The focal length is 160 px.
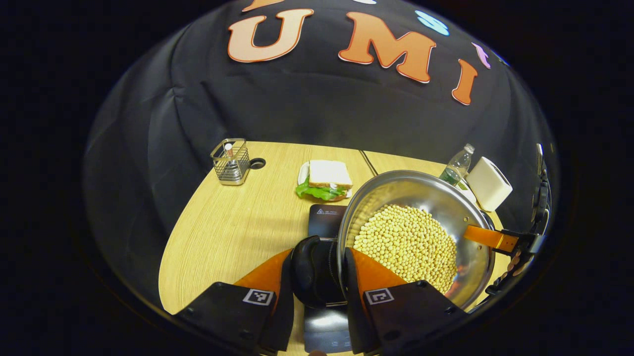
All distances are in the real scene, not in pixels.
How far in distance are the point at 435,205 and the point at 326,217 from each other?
198 mm

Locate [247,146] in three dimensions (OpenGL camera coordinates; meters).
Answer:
(-0.264, 0.143, -0.548)

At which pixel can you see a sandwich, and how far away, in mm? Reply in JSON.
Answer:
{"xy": [327, 180], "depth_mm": 369}

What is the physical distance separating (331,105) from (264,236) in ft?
1.695

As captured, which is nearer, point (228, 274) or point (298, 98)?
point (228, 274)

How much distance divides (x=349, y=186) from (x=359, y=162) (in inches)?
7.40

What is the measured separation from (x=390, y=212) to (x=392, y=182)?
0.192ft

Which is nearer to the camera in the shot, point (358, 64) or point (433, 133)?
point (358, 64)

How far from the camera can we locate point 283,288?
0.243 feet

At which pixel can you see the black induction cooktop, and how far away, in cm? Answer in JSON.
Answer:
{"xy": [324, 220], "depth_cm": 26.7}

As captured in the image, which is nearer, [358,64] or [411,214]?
[411,214]

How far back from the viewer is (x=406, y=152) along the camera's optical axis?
65.4cm

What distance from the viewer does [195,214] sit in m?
0.283

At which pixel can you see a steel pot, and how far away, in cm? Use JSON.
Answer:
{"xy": [421, 191], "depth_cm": 21.6}

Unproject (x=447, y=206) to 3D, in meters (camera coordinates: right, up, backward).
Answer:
(0.224, -0.053, -0.199)

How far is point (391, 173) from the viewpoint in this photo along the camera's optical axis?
0.669ft

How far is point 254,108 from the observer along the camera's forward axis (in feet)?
1.711

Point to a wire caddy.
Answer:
[231, 162]

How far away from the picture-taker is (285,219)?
0.321 m

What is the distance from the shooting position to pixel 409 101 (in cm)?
47.0

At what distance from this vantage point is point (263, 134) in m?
0.614
